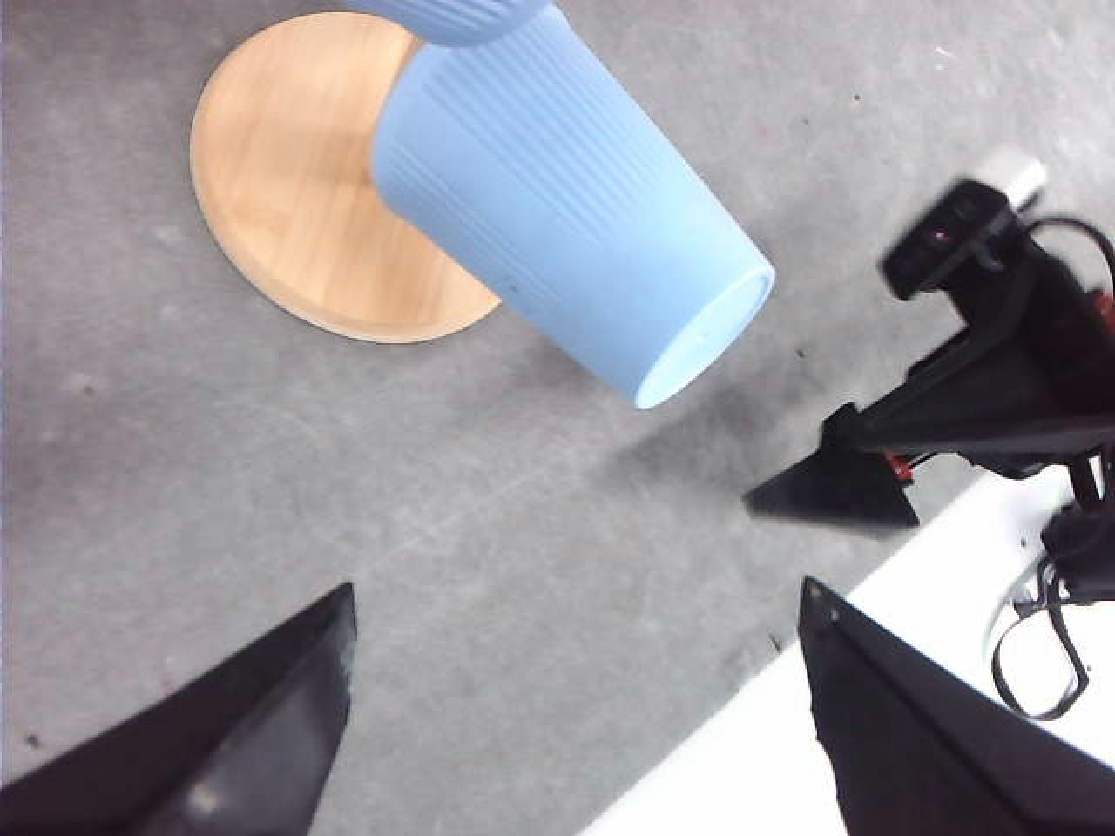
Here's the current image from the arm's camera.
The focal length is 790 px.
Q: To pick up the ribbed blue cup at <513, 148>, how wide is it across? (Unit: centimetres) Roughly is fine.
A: About 7 cm.
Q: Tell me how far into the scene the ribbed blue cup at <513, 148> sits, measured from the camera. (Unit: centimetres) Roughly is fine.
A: About 22 cm.
